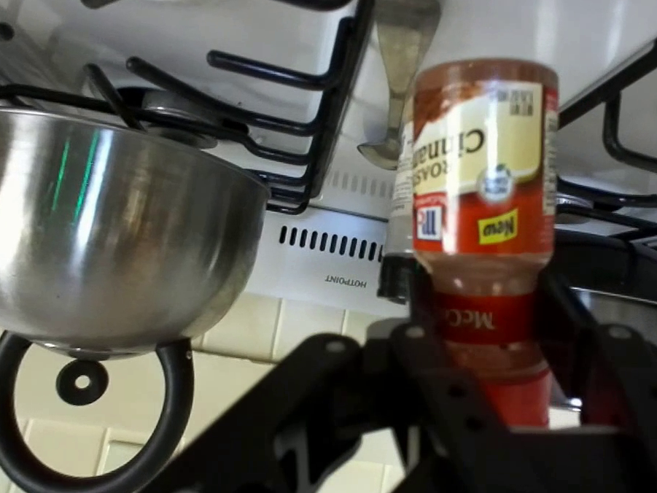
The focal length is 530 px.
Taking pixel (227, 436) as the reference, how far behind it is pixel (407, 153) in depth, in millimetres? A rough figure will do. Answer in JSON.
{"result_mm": 150}
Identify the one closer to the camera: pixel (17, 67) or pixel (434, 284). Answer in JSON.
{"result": "pixel (434, 284)"}
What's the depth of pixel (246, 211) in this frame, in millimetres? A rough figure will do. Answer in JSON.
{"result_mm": 365}
